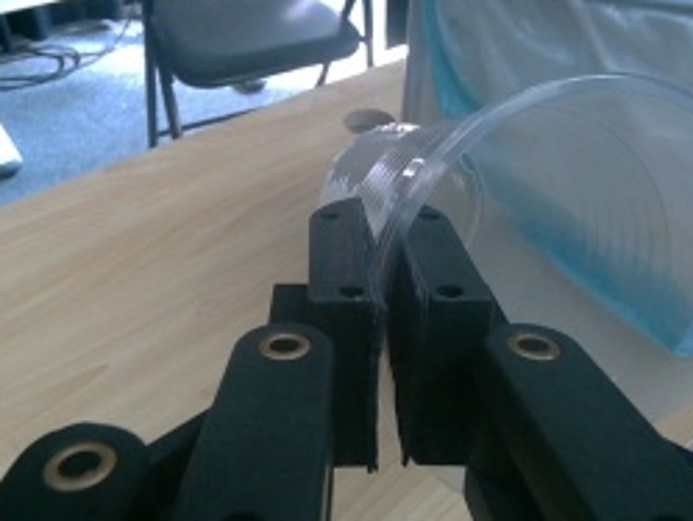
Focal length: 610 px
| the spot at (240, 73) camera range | 41.4 inches. |
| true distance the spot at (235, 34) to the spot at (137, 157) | 25.9 inches. |
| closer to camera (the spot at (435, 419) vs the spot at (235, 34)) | The spot at (435, 419). |
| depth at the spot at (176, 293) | 16.0 inches. |
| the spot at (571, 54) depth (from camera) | 7.1 inches. |
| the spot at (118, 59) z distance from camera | 76.5 inches. |
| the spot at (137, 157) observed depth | 20.4 inches. |
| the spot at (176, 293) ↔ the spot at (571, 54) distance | 11.9 inches. |
